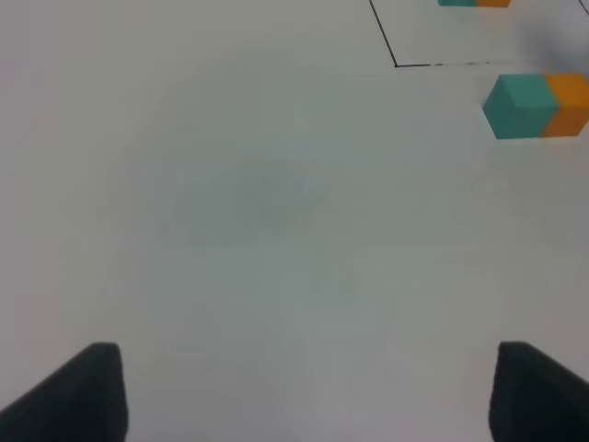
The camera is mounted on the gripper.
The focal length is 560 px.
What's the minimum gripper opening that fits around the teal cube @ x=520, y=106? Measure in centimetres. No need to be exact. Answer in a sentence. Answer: Edge to edge, the teal cube @ x=520, y=106 spans 6 cm.
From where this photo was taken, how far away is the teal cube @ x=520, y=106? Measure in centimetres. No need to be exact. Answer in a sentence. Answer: Judging by eye, the teal cube @ x=520, y=106 is 47 cm from the camera.
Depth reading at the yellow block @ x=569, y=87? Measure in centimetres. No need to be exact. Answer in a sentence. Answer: Along the camera's viewing axis, the yellow block @ x=569, y=87 is 49 cm out.
